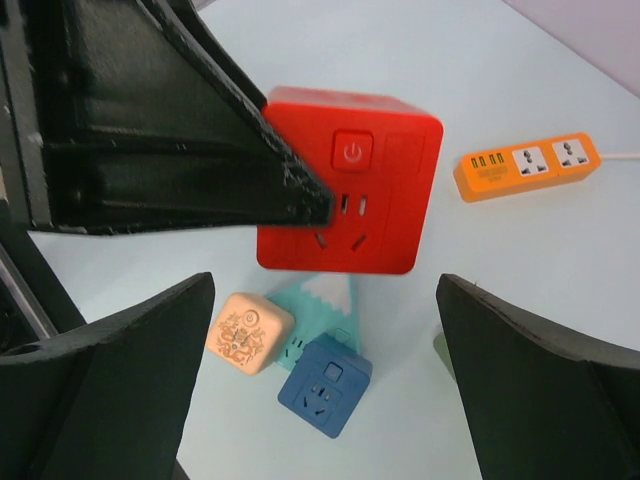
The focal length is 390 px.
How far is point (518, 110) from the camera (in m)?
0.51
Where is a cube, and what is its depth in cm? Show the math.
Position in the image: (250, 332)
Edges: (231, 362), (269, 301)
Size in the image = sqrt((269 - 231)**2 + (362 - 301)**2) = 72 px
Real size ~ 6.2 cm
Depth = focal length * real size / size in the image = 390 * 6.2 / 72 = 33.6 cm
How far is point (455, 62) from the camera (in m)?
0.53
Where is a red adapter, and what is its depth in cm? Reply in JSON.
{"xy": [372, 145], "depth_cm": 12.5}
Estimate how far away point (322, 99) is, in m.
0.13
